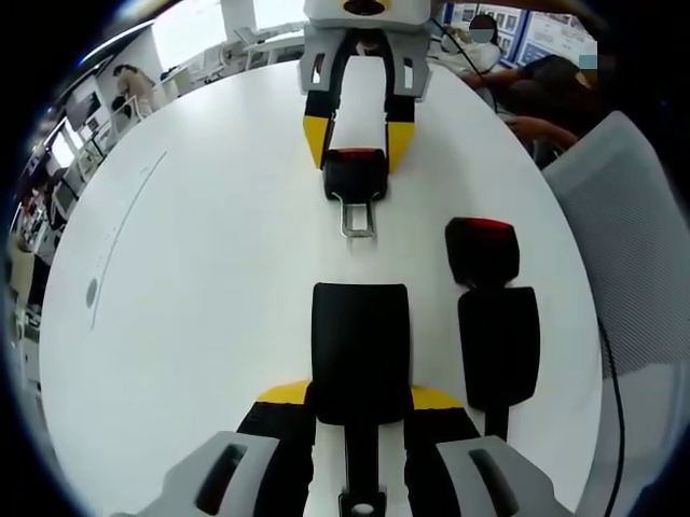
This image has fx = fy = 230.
Query: In this picture, how far from the camera is the spot at [345, 243]? Answer in centimetres.
Result: Looks like 16.4 cm.
Query: depth check: the spot at [458, 194] beyond the spot at [526, 399]? Return a boolean.
Result: True
Query: Note to self: check how much farther the spot at [309, 137] is from the camera than the spot at [482, 229]. Answer in centimetres.
Result: About 2.5 cm.
Query: The spot at [494, 183]: more than 10 cm from the lens or not? Return a boolean.
Result: True
Query: What's the distance to the spot at [243, 151] from the camera position? Answer in centimetres.
Result: Maybe 21.1 cm.
Query: Can you estimate how far the spot at [482, 229] is from the spot at [526, 399]? Answer in centimetres.
Result: Close to 12.1 cm.
Query: How far would I have to move to get from the spot at [243, 151] to the spot at [458, 194] in a straight line? Answer in centimetres.
Result: Roughly 23.5 cm in a straight line.
